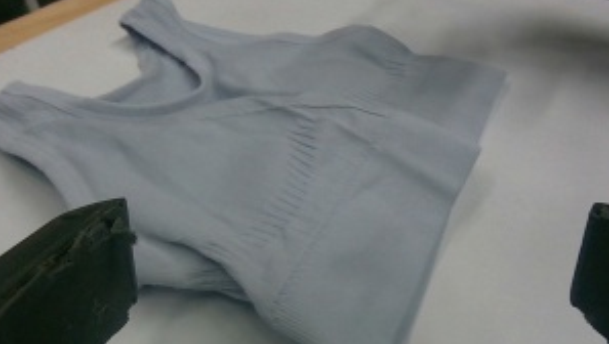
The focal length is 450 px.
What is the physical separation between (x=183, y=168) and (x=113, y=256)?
0.16m

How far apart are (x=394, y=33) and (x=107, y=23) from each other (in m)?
0.28

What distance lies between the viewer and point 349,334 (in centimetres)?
17.4

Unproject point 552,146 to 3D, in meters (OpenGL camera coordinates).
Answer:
(0.172, 0.018, -0.307)

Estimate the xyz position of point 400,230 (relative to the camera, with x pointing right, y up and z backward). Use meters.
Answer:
(0.050, -0.031, -0.229)

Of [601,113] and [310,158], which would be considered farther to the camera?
[601,113]

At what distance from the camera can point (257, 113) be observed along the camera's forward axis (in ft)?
0.88

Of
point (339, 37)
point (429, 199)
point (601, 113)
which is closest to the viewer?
point (429, 199)

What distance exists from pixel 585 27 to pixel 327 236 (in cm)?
39.7

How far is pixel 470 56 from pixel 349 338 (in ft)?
1.02

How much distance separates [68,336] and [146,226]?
0.14m

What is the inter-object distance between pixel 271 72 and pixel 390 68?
0.318ft

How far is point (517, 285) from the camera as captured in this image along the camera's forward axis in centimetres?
22.4

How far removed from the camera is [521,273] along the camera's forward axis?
9.04 inches

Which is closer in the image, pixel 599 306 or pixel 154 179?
pixel 599 306

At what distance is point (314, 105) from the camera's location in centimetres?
26.7

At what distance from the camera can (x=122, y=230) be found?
0.08 m

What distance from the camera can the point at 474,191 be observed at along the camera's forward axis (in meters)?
0.28

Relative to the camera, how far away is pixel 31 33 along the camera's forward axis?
0.47 m

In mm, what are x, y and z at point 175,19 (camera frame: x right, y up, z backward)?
(-114, 135, -406)

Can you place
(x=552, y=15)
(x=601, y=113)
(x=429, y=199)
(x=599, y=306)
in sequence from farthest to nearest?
(x=552, y=15) > (x=601, y=113) > (x=429, y=199) > (x=599, y=306)

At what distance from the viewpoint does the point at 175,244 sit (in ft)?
0.66

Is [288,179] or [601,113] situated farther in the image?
[601,113]
